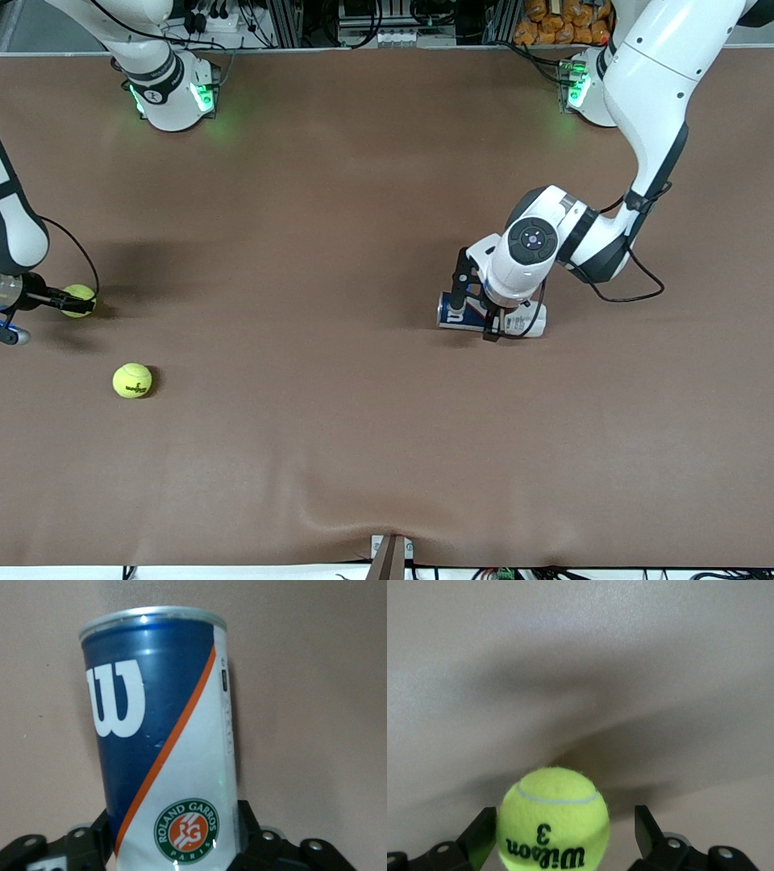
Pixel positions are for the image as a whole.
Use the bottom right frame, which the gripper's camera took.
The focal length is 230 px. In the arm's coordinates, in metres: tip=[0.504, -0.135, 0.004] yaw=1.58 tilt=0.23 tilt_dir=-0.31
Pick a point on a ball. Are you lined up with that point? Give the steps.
Ball: at (553, 819)
Where the gripper would land: (568, 801)
Gap right in the image ≈ -0.001 m
Gap up in the image ≈ 0.027 m (as if seen from straight overhead; perspective puts the point's pixel below the landing spot)
Image right, in the arm's axes = (cos(yaw), sin(yaw)) = (cos(1.58), sin(1.58)) = (-0.009, 1.000)
Image up, in the arm's axes = (-sin(yaw), cos(yaw)) = (-1.000, -0.009)
Move = gap right × image right + gap up × image up = -0.001 × (-0.009, 1.000) + 0.027 × (-1.000, -0.009) = (-0.027, -0.001) m
Target = tip + move = (0.504, -0.135) + (-0.027, -0.001) = (0.477, -0.136) m
Length of the move = √((-0.027)² + (-0.001)²) = 0.027 m
Lined up (within 0.02 m)? 0.027 ≥ 0.02, so no
